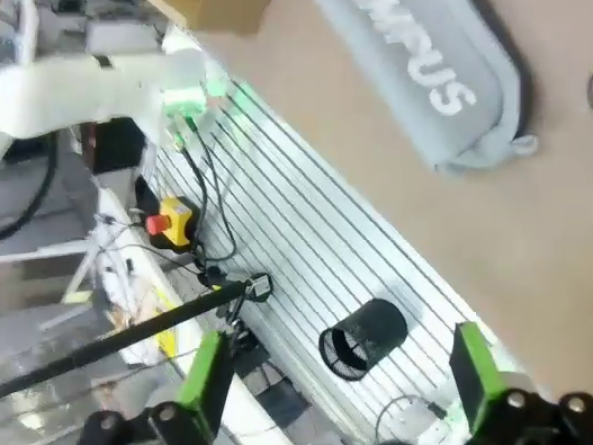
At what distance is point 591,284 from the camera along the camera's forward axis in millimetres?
230

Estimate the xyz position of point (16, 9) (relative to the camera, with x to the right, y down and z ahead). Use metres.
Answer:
(-1.759, -1.320, 1.843)

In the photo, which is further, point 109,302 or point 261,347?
point 109,302

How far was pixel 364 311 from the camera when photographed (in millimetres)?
524

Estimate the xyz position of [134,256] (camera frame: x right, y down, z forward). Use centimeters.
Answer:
(-36.3, 7.4, 85.8)

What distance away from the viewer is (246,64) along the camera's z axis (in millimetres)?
423

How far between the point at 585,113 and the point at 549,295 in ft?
0.441

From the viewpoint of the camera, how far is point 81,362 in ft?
1.365

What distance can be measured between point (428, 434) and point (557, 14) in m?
0.532

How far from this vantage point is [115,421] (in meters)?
0.093

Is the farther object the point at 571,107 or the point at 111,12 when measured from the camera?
the point at 111,12

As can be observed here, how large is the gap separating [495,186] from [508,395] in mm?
211

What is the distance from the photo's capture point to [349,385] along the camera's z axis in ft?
2.108

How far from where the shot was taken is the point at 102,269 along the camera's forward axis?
993 mm

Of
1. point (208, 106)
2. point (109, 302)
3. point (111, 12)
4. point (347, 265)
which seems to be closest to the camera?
point (347, 265)

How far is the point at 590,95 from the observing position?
0.672ft

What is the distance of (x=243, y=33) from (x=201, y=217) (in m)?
0.474

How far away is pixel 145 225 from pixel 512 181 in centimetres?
79.8

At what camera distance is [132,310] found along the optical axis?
906mm

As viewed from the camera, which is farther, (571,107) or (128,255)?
(128,255)

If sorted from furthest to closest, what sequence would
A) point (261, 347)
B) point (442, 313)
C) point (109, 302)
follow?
point (109, 302), point (261, 347), point (442, 313)

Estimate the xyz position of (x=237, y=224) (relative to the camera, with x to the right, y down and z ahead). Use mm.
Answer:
(-108, 4, 743)

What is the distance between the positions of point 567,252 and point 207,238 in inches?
27.38
